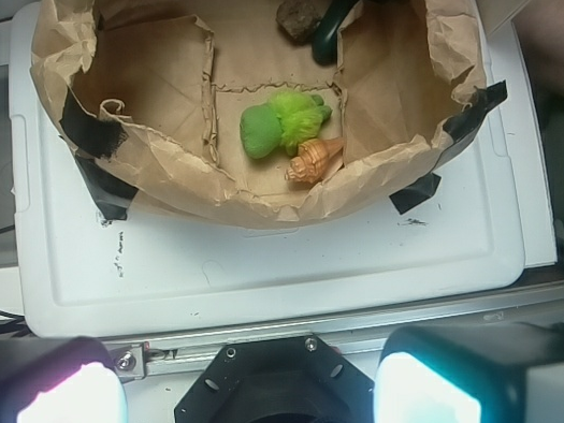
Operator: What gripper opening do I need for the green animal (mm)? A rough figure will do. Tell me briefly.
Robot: It's about 42mm across.
